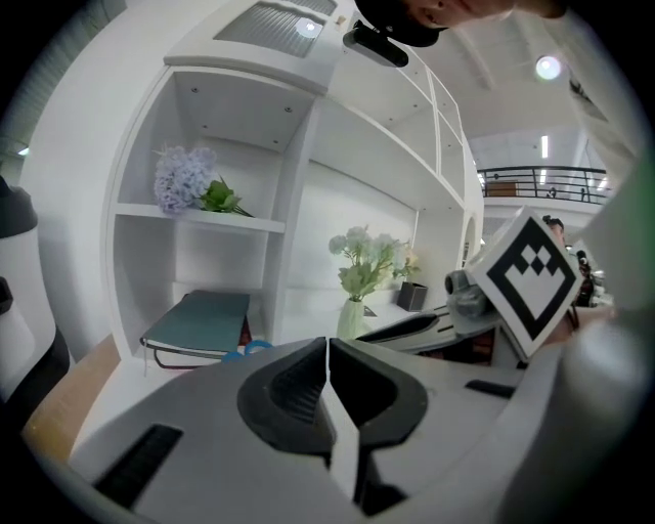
Q1. What is the distance between the shelf located at <215, 217> and the surface at <367, 298>, measured point to point (inches)? Roughly is fine. Answer in JSON.
A1. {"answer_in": 24}

Q2. Is the distance from the camera to the surface at <236, 168> smaller than the distance from the camera to the surface at <448, 231>? Answer in JSON.
A2. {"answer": true}

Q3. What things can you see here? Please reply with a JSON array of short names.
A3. ["white shelving unit", "bluish-purple flowers", "pale flowers in a vase", "teal book or folder", "small dark box", "black-and-white marker", "gripper jaws", "person in a dark cap", "railing", "ceiling lights"]

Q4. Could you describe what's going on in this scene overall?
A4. A wide fisheye view looks past a gripper with dark jaws toward a white shelving unit holding flowers and some books or folders. A person in a dark cap leans in at the top, and a black-and-white patterned marker stands at the right. Behind it are more people and an upper level with a railing in a bright indoor space.

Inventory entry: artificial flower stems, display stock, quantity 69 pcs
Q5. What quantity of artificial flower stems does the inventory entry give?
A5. 69 pcs

Q6. Would you say the surface at <218, 285> is behind the shelf located at <215, 217>, depth-wise, from the camera's view? Answer in JSON.
A6. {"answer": true}

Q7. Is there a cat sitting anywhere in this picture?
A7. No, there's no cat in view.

